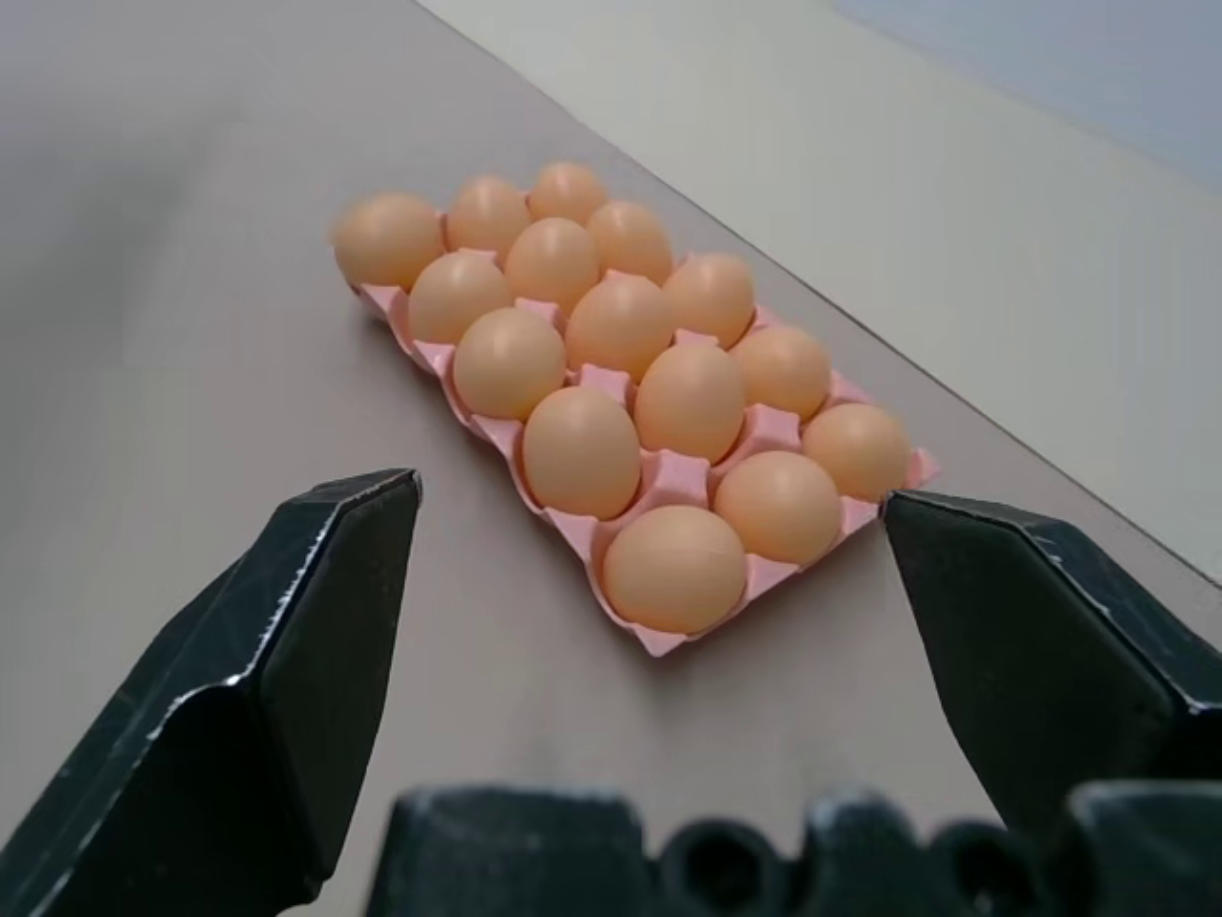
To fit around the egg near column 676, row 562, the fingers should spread 4.3 cm.
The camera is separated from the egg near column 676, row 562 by 22.0 cm.
